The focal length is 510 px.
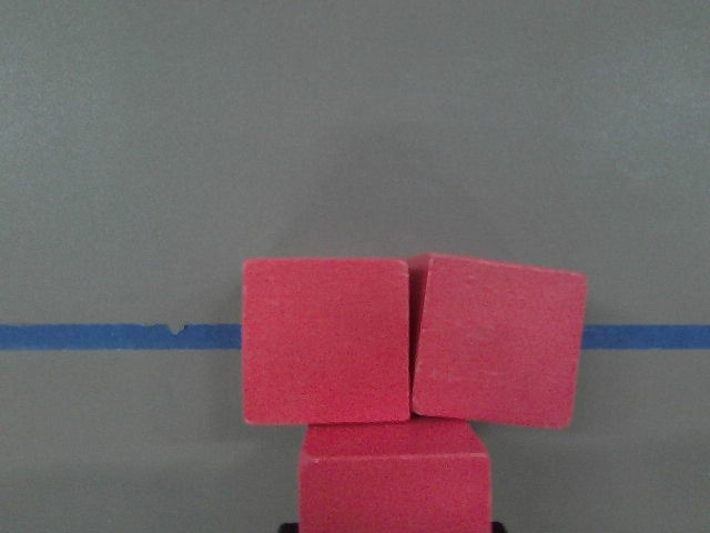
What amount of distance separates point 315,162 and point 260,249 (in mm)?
41

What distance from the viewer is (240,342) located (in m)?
0.20

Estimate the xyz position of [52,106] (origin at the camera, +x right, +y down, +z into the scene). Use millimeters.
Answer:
(-118, -63, 200)

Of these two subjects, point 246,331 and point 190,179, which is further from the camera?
point 190,179

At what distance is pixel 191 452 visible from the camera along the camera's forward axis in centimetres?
20.4

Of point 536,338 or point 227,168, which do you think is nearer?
point 536,338

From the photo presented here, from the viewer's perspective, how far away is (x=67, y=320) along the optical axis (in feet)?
0.66

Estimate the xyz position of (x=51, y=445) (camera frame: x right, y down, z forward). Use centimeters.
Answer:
(-11.8, 6.9, 20.0)

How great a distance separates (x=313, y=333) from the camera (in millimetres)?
160

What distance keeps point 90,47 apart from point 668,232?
0.813ft

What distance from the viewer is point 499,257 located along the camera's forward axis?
21.3 cm

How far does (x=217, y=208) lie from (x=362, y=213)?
0.06 m

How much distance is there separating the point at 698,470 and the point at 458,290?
14.9 centimetres

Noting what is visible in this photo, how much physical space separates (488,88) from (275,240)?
4.23 inches

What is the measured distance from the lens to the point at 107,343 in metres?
0.20

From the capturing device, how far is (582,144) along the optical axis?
0.706ft

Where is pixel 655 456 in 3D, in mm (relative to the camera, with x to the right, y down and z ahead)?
(127, 80, 218)

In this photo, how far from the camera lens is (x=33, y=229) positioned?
199 millimetres

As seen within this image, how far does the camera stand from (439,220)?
0.692 ft

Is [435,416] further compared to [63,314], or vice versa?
[63,314]

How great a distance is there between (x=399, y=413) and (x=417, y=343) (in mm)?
22
